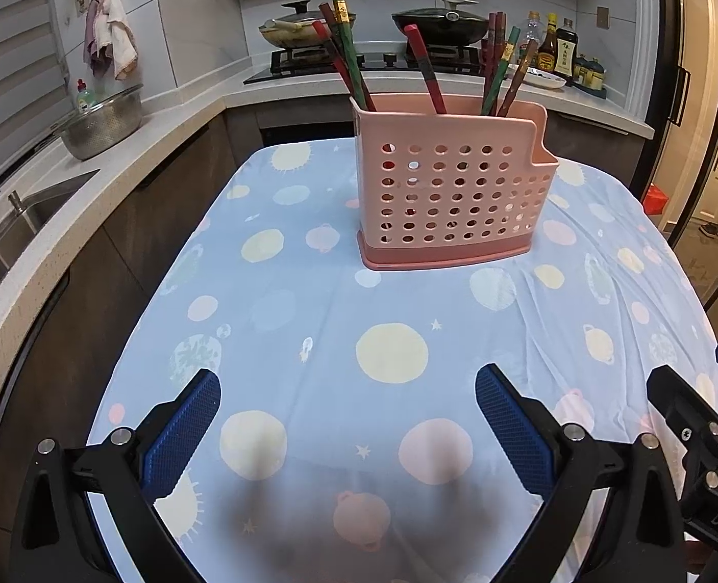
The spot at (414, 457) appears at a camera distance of 181mm.
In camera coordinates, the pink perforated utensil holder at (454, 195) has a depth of 237mm.
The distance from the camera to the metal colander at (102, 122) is 457mm.
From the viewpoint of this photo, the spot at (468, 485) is 165mm away.
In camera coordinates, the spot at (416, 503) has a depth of 160mm.
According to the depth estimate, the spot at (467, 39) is 691mm from the camera.
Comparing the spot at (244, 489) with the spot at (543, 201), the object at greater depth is the spot at (543, 201).
